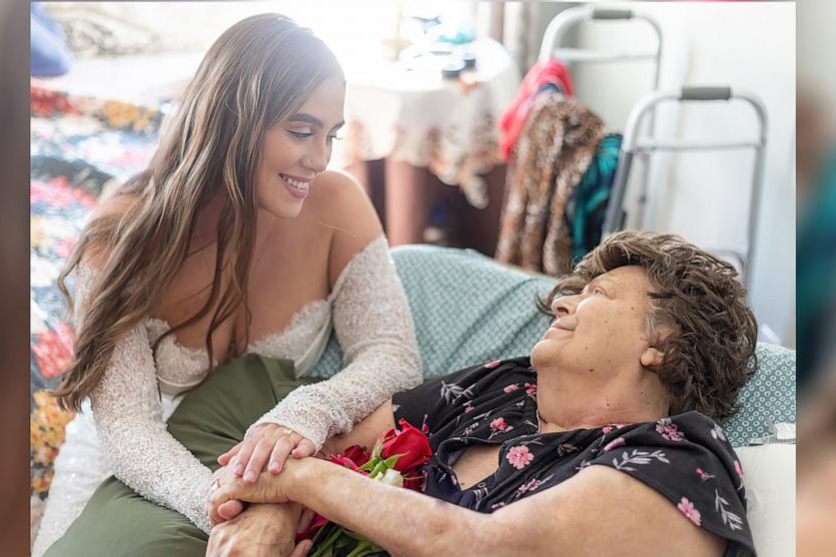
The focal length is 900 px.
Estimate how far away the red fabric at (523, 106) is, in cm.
243.8
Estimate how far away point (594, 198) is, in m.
2.105
